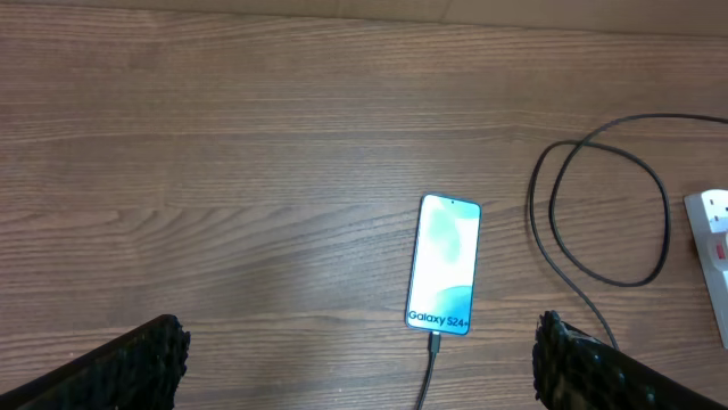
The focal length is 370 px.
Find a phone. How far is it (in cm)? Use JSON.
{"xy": [448, 227], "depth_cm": 44.6}
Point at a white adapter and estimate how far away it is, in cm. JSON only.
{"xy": [706, 204], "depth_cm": 48.6}
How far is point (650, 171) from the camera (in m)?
0.51
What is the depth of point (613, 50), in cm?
55.0
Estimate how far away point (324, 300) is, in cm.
41.5
